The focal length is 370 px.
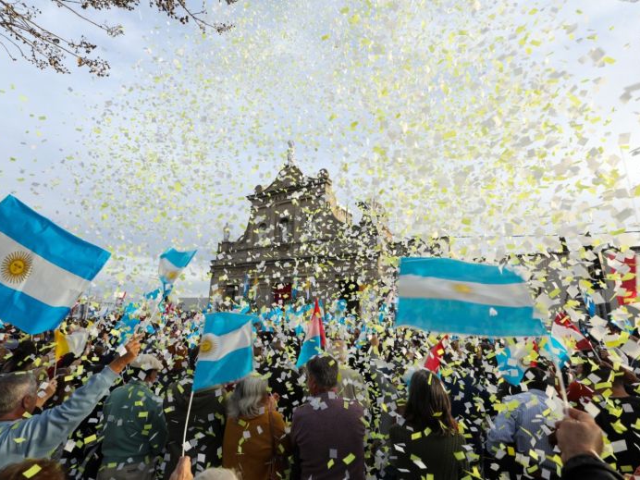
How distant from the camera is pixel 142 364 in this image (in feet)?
14.7

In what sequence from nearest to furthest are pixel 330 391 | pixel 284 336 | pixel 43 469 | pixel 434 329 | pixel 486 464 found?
pixel 43 469, pixel 434 329, pixel 330 391, pixel 486 464, pixel 284 336

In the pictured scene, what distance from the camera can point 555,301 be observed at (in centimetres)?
325

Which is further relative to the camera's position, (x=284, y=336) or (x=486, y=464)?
(x=284, y=336)

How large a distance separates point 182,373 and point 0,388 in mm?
3064

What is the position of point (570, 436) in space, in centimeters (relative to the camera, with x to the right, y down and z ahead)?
(142, 112, 215)

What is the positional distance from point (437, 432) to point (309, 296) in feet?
70.9

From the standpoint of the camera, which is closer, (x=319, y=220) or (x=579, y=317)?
(x=579, y=317)

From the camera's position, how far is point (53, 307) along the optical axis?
3.31 m

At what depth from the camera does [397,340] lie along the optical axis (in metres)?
9.07

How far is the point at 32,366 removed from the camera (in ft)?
16.2

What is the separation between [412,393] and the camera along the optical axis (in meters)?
3.33

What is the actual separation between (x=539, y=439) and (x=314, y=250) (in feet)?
80.6

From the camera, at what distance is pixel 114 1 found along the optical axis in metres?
4.45

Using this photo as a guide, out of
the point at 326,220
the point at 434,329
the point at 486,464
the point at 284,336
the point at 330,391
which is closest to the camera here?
the point at 434,329

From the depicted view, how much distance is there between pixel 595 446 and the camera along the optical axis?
209 cm

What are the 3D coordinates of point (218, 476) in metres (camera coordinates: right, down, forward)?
(-0.52, 1.20, 1.87)

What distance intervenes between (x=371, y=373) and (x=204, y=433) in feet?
9.26

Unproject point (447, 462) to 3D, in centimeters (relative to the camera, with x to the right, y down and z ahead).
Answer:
(104, 184, 309)

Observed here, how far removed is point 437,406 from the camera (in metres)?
3.23

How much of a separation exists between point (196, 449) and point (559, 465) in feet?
11.7

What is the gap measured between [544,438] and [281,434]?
269 centimetres

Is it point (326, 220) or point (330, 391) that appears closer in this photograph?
point (330, 391)
